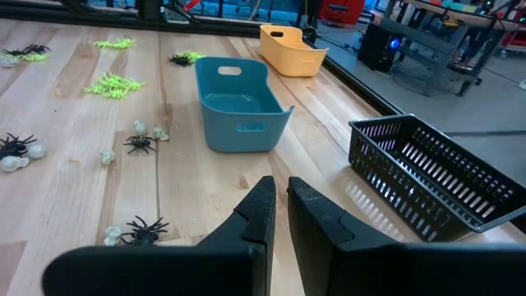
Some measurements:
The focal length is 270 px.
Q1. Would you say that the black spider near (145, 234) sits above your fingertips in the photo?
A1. no

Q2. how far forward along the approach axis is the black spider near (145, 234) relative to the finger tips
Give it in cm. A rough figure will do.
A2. 11

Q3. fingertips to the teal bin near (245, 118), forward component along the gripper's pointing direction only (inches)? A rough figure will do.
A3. 8

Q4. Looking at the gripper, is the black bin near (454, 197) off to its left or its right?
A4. right

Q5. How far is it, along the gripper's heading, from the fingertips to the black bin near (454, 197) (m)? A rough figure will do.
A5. 0.20

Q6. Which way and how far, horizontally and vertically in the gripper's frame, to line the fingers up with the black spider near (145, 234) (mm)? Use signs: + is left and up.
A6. 119, -108

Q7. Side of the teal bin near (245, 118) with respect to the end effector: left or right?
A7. left

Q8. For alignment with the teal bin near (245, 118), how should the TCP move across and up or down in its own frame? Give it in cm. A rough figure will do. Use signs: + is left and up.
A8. 3, -2

